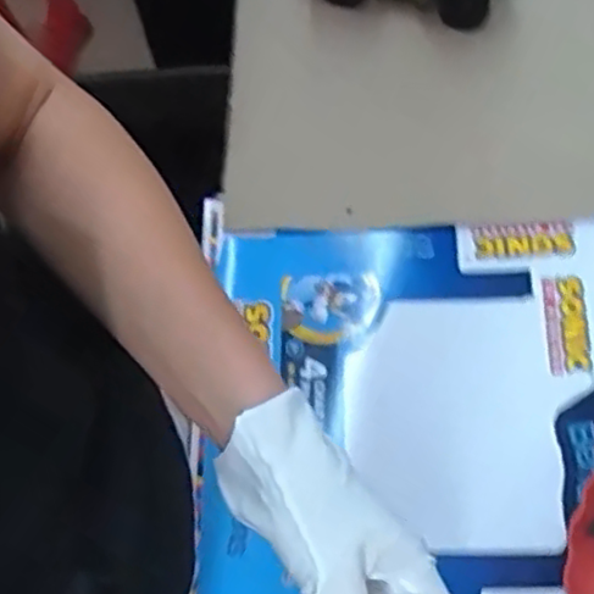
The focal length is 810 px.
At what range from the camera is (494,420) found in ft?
1.89

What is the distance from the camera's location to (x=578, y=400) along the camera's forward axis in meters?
0.58

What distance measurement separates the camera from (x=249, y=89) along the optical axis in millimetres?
851

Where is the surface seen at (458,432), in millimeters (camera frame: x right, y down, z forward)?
(117, 99, 575)

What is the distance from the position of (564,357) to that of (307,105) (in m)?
0.38

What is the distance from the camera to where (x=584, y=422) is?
56.7cm

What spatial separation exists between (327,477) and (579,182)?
0.48 m

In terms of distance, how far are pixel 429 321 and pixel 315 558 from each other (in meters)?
0.32

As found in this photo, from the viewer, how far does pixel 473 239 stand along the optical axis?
0.65 meters

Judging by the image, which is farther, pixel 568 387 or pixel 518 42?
pixel 518 42

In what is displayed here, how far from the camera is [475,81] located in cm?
75.8

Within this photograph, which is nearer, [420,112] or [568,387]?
[568,387]

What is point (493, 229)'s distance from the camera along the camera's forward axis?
2.125ft

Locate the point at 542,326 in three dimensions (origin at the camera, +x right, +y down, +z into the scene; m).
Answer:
(0.187, 0.023, 0.608)

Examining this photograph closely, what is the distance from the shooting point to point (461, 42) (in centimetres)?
75.6

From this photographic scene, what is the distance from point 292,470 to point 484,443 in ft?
0.90

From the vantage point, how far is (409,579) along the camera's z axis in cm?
34.1

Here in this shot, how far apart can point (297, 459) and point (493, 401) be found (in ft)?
0.93

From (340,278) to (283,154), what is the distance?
0.856 ft

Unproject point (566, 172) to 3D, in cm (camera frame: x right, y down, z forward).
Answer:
(23.9, -10.7, 72.6)
